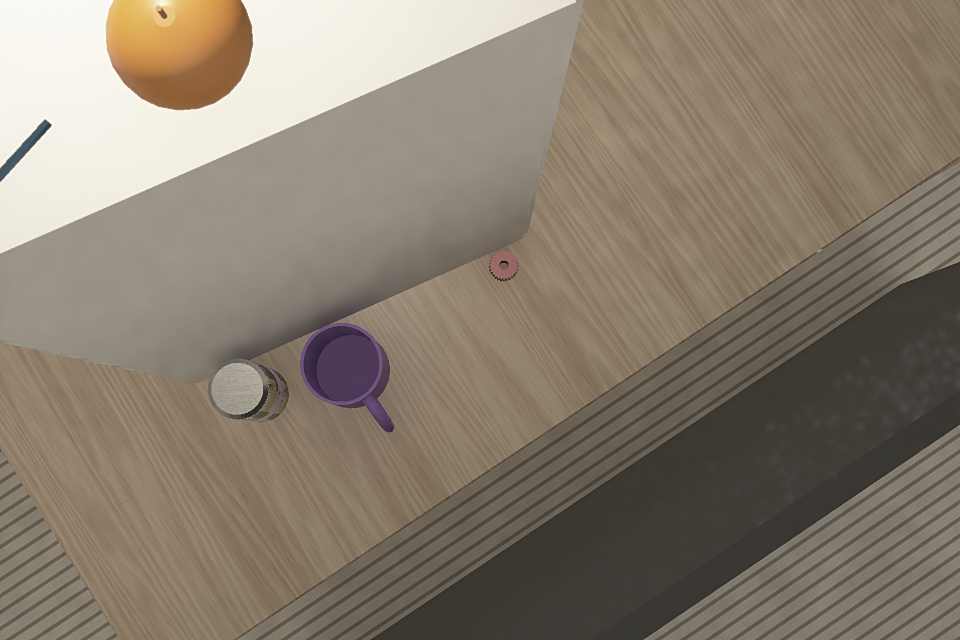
the spot at pixel (175, 362) depth (from camera): 3.6ft
3D distance between the gear at (508, 261) and the spot at pixel (151, 480): 1.3ft
farther from viewpoint the spot at pixel (151, 480) vs the spot at pixel (274, 189): The spot at pixel (151, 480)
the spot at pixel (715, 240) distance from the can at (247, 391): 1.6ft
measured depth of the mug at (347, 369): 4.2ft
distance camera to the spot at pixel (473, 382): 4.2ft
measured depth of the spot at pixel (127, 255): 2.3ft
the gear at (508, 261) range from camera: 4.2ft
